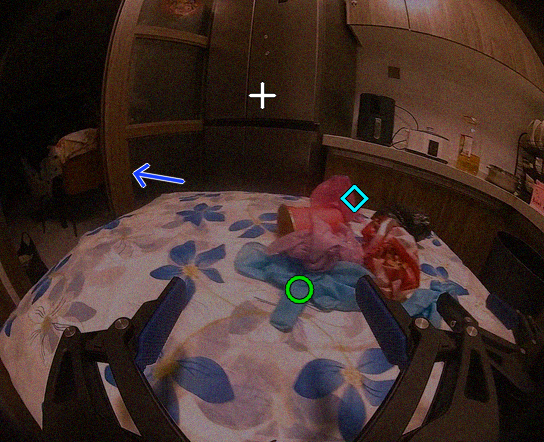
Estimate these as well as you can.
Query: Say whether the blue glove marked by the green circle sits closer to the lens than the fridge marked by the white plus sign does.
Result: yes
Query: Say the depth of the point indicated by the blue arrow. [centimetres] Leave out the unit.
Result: 96.1
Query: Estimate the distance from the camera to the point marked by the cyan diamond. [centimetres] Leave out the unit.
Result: 92.9
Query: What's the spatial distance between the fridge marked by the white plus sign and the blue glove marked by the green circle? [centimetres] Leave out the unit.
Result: 93.6
